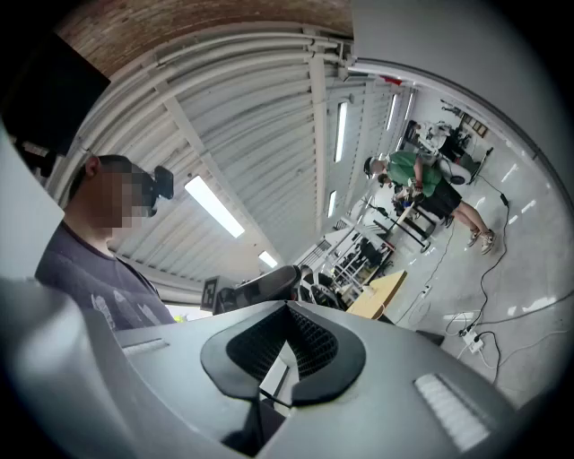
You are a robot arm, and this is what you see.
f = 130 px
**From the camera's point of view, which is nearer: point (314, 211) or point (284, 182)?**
Point (284, 182).

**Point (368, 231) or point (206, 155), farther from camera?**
Point (368, 231).

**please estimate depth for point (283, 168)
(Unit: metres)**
About 2.29 m.

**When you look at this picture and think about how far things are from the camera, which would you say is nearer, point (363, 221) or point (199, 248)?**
Point (199, 248).

